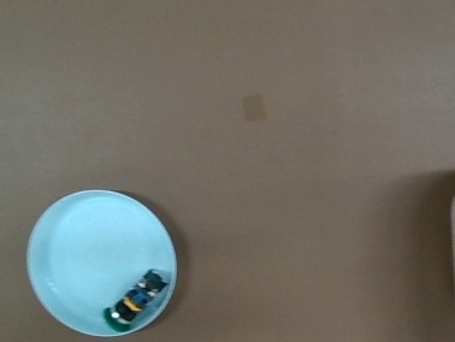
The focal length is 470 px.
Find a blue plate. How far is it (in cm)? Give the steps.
Location: (95, 242)
Endpoints: (28, 263), (176, 263)
Size in pixels = 176 - 28 = 148 px
Real size: about 18.7 cm
Distance = focal length * real size / size in pixels = 470 * 18.7 / 148 = 59.4 cm
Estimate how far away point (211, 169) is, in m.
0.571
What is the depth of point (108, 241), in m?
0.585
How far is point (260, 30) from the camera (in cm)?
54.8
